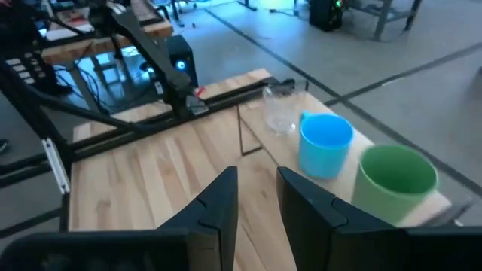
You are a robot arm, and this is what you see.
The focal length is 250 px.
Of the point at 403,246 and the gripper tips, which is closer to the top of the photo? The gripper tips are closer to the top edge than the point at 403,246.
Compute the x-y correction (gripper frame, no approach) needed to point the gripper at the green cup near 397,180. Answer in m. It's 0.209 m right and 0.123 m down.
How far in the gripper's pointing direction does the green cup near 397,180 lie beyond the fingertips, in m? Approx. 0.200 m.
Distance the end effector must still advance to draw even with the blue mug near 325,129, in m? It's 0.318 m.
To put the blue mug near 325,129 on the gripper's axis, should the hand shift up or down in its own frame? The gripper should go down.
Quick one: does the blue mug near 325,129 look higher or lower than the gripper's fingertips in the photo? In the photo, the blue mug near 325,129 appears higher than the gripper's fingertips.
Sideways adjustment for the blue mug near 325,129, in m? Just about 0.143 m right.
